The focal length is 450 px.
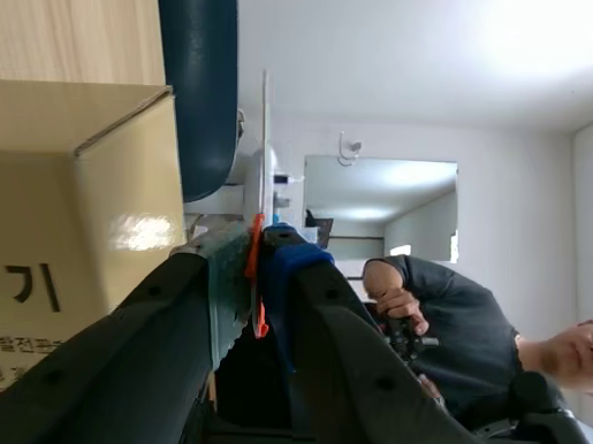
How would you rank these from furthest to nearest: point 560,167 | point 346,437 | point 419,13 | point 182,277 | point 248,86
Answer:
point 560,167 → point 248,86 → point 419,13 → point 182,277 → point 346,437

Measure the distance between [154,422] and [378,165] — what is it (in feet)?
8.844

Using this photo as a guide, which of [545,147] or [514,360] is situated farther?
[545,147]

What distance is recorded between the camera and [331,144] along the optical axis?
8.844 feet

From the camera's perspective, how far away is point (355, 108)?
2507 mm

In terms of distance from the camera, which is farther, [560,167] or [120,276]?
[560,167]

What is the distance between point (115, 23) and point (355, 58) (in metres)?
1.754

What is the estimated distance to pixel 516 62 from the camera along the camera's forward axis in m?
1.919

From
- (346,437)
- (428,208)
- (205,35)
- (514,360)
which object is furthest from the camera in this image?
(428,208)

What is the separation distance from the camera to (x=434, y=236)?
2.817 m

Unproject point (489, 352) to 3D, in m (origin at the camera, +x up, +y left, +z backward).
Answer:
(-0.313, -0.463, -1.064)

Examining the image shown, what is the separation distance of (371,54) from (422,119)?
0.753 m

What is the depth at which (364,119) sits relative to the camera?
104.02 inches

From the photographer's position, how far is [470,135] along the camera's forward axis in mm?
2642

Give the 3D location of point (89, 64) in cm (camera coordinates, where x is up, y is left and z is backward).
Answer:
(12.0, 15.8, -34.4)

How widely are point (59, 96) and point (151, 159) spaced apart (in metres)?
0.048

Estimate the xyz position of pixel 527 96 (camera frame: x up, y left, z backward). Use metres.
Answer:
(0.623, -1.143, -2.211)

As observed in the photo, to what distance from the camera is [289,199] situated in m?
2.621

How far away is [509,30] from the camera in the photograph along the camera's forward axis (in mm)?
1701

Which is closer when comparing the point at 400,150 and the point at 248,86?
the point at 248,86

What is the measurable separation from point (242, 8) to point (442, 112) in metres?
1.289

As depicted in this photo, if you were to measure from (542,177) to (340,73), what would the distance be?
1377 millimetres

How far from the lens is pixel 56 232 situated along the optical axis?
14.2cm
